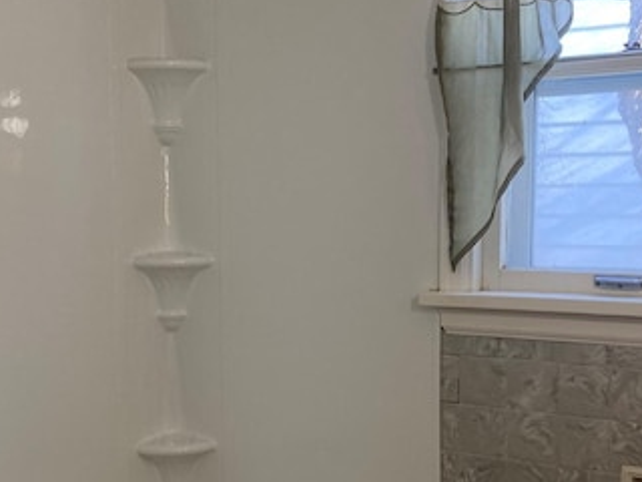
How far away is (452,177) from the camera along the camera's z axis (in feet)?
7.35

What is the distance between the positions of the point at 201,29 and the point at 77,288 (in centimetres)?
75

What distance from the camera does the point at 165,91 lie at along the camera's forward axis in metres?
2.63

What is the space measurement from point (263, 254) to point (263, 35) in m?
0.55

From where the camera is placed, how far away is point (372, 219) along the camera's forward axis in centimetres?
241

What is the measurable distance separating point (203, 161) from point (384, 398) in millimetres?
790

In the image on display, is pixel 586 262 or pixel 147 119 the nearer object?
pixel 586 262

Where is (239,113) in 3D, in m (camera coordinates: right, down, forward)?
(-0.21, -0.33, 2.59)

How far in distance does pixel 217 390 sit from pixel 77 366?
1.32 feet

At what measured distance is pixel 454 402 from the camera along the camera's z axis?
231 centimetres

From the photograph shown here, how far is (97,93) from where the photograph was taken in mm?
2479

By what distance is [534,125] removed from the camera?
2270 millimetres

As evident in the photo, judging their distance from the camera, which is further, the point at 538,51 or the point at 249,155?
the point at 249,155

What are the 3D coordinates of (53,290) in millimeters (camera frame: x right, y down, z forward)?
(-650, 118, 2369)

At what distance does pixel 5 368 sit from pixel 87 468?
380 millimetres

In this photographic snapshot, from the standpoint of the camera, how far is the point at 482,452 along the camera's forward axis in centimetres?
228

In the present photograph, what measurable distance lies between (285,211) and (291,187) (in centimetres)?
6

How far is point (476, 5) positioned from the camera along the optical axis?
2202mm

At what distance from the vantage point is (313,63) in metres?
2.48

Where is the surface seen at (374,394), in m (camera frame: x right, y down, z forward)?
(0.13, 0.38, 2.42)
